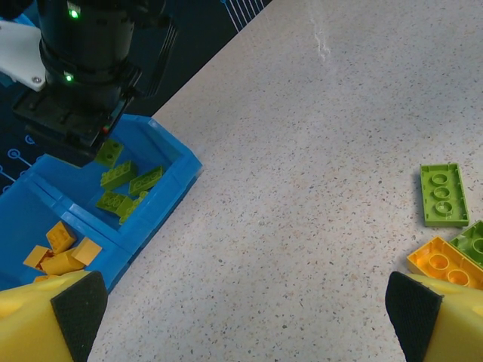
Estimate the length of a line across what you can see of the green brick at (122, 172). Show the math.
Real size ≈ 7.1 cm
Endpoints: (100, 184), (137, 166)
Apparent size = sqrt((137 - 100)^2 + (184 - 166)^2) = 41 px
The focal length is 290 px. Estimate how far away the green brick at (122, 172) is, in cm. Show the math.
Distance = focal length * real size / apparent size = 290 * 7.1 / 41 = 50.2 cm
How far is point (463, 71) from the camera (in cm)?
35.8
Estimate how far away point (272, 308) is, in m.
0.28
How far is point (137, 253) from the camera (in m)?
0.40
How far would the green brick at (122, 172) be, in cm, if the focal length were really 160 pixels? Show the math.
Distance = focal length * real size / apparent size = 160 * 7.1 / 41 = 27.7 cm
